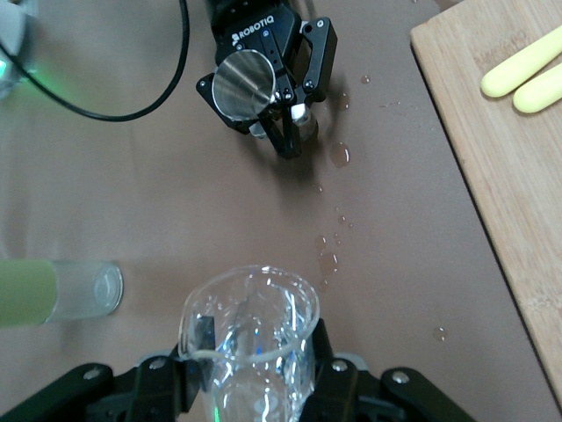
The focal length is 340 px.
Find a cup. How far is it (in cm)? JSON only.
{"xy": [248, 321], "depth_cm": 16.2}
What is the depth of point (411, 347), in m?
0.274
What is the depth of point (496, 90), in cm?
24.9
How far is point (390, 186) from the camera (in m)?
0.299
